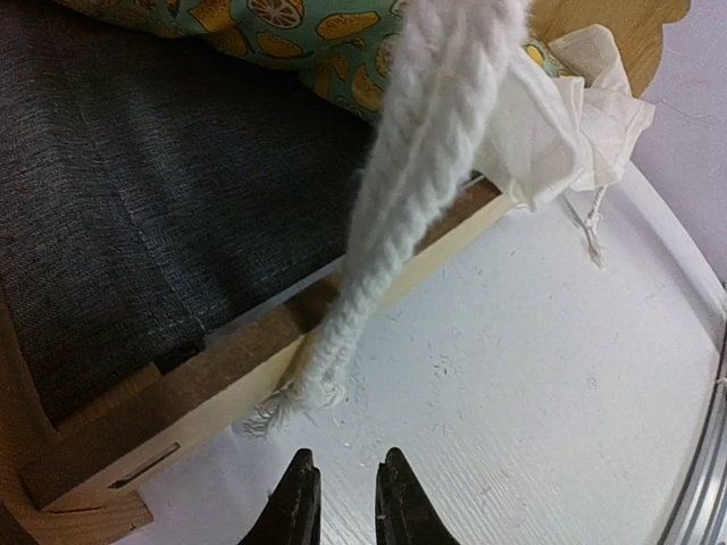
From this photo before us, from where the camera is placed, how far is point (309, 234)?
0.14 meters

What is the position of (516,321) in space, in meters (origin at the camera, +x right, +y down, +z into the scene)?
(0.106, 0.036, 0.238)

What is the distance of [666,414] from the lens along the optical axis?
0.24 m

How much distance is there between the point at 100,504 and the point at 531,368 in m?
0.23

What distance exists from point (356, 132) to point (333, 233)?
0.243 feet

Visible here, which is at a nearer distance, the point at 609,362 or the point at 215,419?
the point at 215,419

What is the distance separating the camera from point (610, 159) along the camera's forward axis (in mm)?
200

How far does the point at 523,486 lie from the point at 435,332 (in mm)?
104

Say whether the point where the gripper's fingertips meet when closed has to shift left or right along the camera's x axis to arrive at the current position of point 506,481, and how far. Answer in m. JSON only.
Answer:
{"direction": "right", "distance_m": 0.083}

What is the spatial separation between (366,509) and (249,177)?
152mm

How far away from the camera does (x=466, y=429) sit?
18.7 centimetres

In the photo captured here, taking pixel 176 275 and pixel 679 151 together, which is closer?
pixel 176 275

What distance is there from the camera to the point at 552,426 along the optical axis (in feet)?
0.67

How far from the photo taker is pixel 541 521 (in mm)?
167

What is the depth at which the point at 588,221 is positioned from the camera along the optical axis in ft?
1.09

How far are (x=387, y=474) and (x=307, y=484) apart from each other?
0.72 inches

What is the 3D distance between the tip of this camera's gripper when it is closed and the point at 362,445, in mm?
82

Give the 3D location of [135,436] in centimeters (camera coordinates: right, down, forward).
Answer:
(-4.1, 3.2, 6.1)

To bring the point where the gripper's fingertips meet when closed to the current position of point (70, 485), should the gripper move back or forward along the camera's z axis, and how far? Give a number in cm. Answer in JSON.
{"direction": "back", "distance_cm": 4.3}

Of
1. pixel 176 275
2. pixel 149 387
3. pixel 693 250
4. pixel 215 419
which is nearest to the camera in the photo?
pixel 149 387

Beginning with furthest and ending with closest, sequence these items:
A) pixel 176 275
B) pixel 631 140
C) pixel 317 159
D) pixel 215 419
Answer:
pixel 631 140 > pixel 317 159 > pixel 176 275 > pixel 215 419

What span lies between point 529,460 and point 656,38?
0.38m

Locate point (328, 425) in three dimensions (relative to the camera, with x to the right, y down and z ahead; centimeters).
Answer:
(-1.2, 7.3, 16.9)

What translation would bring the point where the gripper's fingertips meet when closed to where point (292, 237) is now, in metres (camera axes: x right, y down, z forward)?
(-0.021, -0.063, 0.041)

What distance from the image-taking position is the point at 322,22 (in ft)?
0.44

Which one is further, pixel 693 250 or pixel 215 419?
pixel 693 250

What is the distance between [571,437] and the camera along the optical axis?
202 mm
